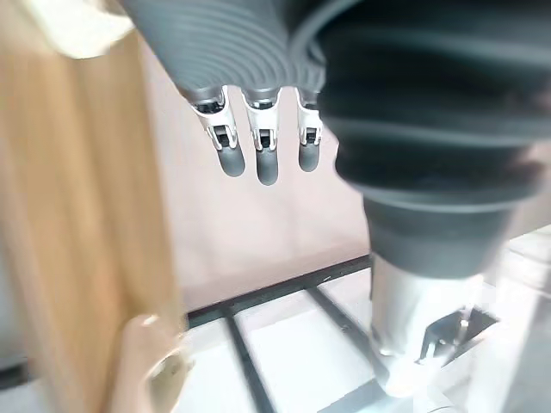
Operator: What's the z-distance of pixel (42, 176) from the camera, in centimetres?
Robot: 17.2
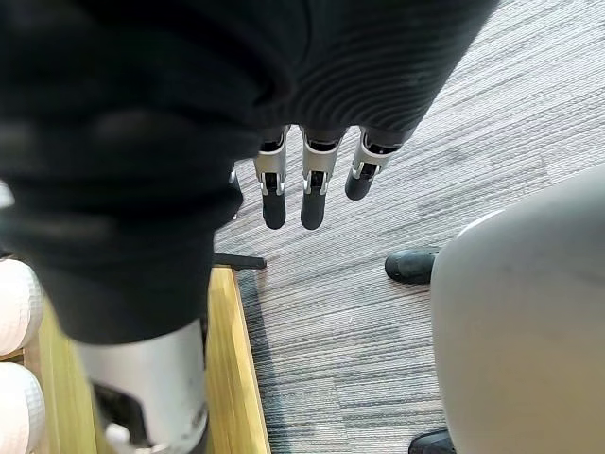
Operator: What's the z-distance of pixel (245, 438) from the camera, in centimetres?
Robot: 55.4
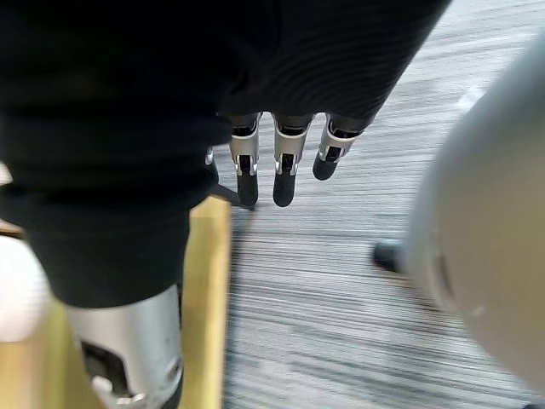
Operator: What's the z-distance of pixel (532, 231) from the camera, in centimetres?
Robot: 10.7
